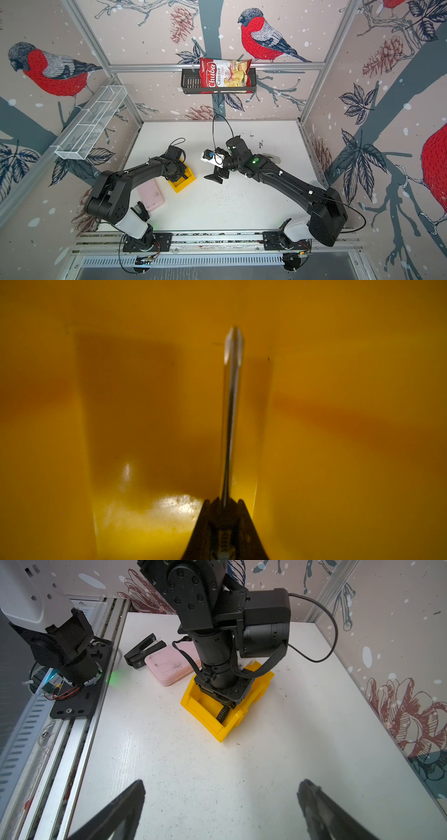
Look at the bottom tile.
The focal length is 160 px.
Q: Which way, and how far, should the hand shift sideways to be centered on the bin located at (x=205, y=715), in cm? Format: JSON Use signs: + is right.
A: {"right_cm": -3.2}
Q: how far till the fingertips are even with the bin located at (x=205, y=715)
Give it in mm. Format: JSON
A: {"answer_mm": 208}
